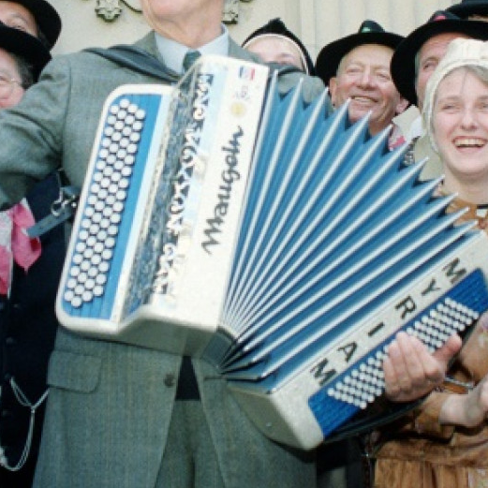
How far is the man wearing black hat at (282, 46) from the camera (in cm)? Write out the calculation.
Edge pixels: (262, 24), (312, 75)
True size ≈ 27.9 cm
Size in the image = √((312 − 262)² + (75 − 24)²) = 71 px
Focal length ≈ 1200 px
Depth = focal length × true size ÷ size in the image = 1200 × 27.9 ÷ 71 = 471.5 cm
